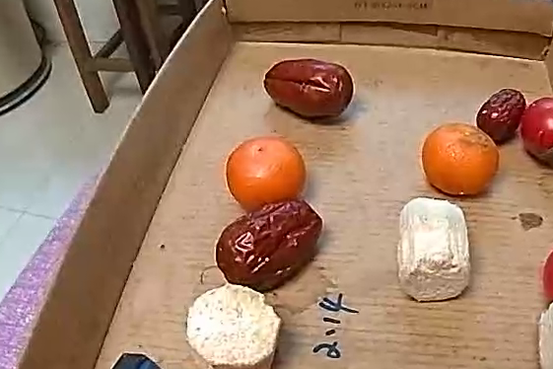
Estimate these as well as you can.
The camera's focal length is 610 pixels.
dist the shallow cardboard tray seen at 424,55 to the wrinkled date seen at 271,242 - 17.7 cm
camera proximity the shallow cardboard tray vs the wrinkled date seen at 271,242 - the wrinkled date
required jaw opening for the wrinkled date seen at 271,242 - 2.8 cm
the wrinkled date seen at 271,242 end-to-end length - 4.4 cm
